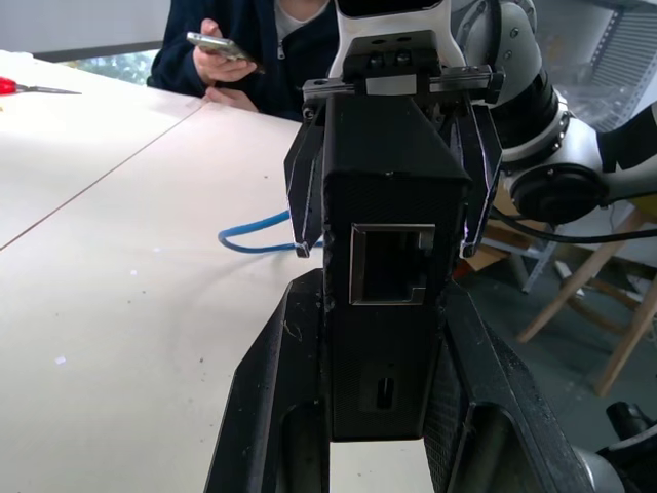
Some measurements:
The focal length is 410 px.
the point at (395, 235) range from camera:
6.9 cm
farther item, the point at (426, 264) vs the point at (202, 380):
The point at (202, 380)
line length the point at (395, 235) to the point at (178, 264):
29.9 cm
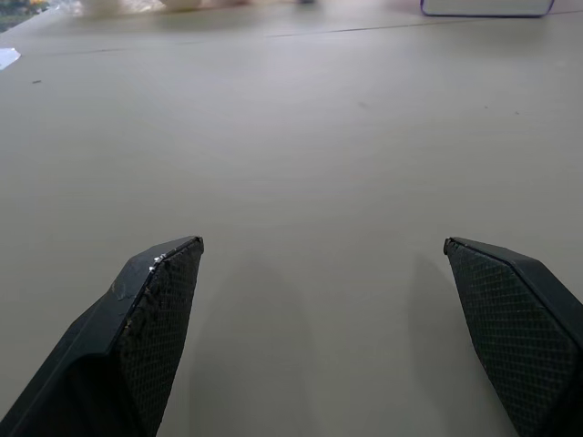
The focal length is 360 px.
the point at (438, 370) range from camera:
8.8 cm
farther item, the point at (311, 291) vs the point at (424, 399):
The point at (311, 291)
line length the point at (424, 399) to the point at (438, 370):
0.8 cm
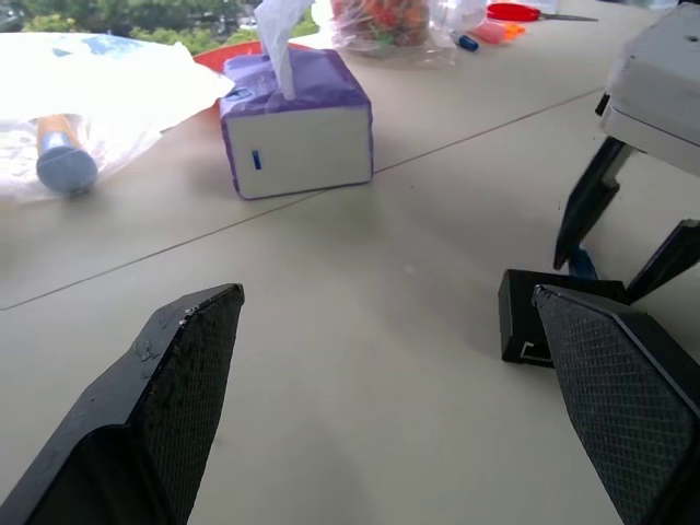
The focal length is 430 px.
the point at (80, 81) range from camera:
30.4 cm
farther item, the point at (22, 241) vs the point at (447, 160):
The point at (447, 160)
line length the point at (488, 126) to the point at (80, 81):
32.2 cm
